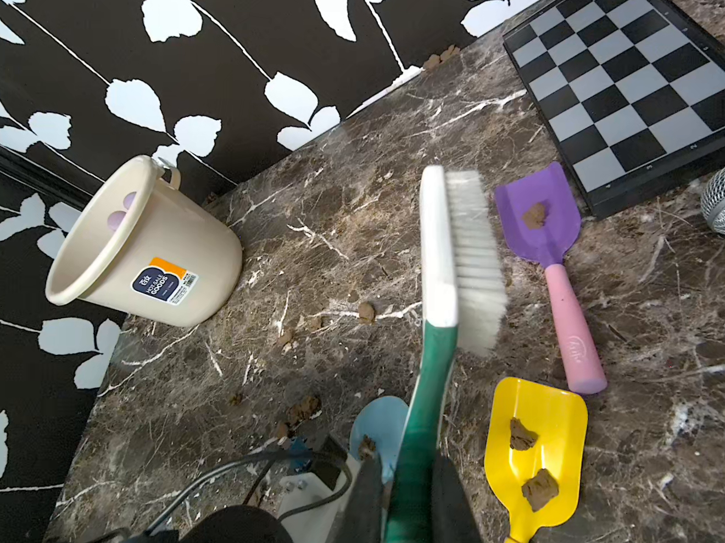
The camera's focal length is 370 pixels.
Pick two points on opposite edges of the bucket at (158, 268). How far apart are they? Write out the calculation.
Real span ≈ 25.5 cm
Edges: (79, 217), (228, 296)
Span in pixels = √((228 - 79)² + (296 - 217)²) = 169 px
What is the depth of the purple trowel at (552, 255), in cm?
32.4
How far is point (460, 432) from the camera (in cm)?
31.8
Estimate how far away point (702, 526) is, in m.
0.220
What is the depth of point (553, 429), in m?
0.269
